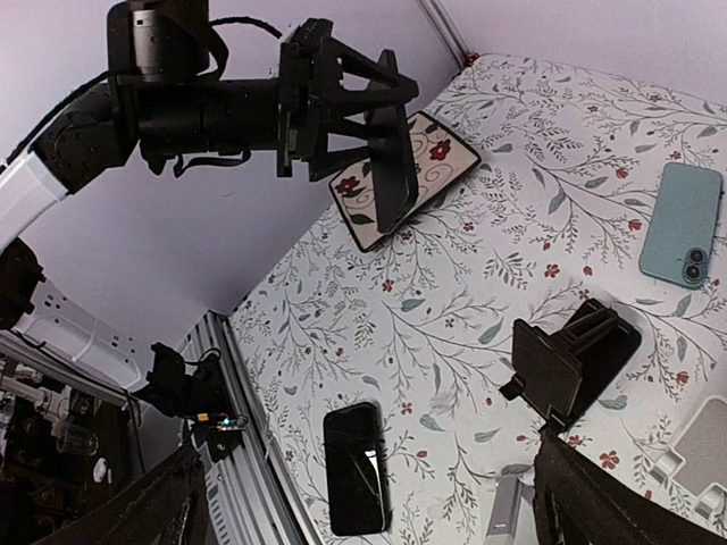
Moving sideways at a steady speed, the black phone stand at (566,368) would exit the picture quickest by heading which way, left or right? right
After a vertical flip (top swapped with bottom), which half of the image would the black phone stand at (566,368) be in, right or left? right
